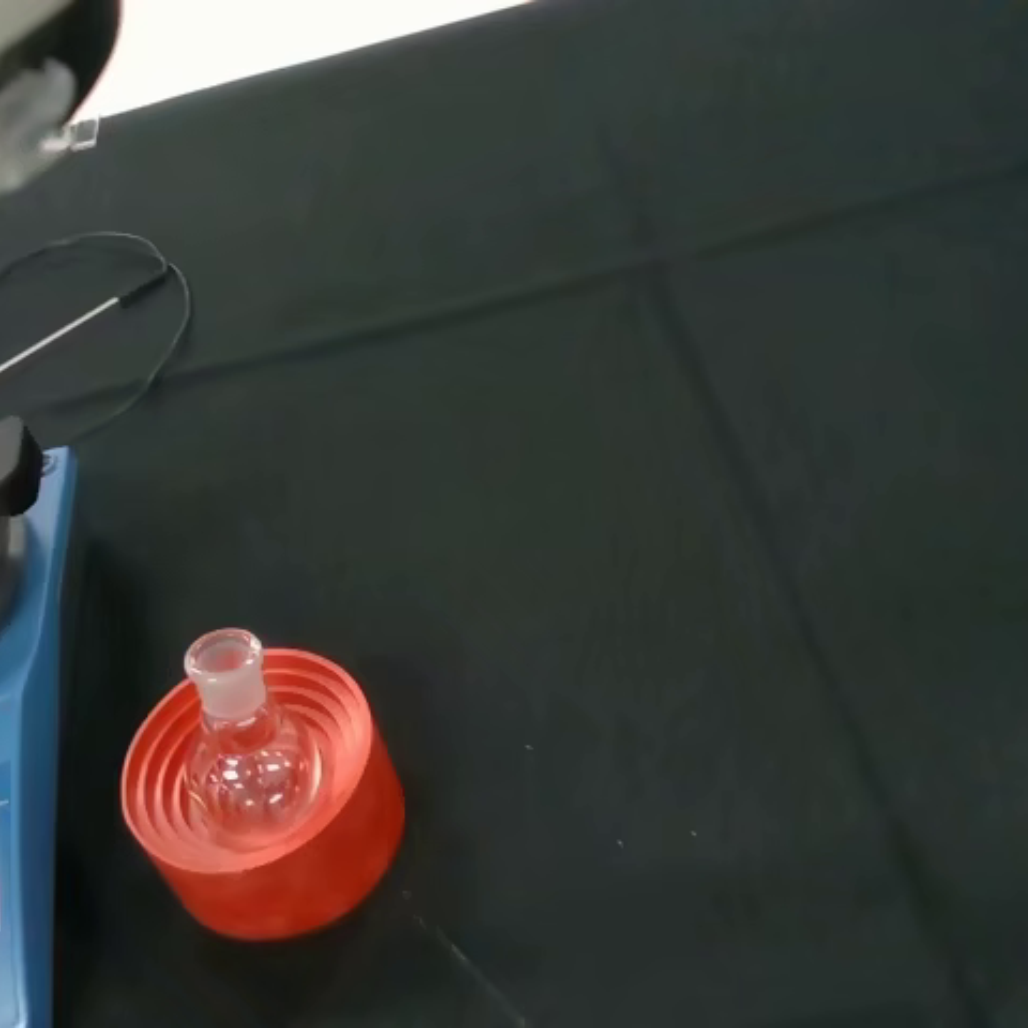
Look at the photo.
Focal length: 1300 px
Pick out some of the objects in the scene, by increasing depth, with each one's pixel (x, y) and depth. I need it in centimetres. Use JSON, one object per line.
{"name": "red flask stand", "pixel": [313, 877], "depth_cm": 45.5}
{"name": "clear glass flask", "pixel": [253, 767], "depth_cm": 46.6}

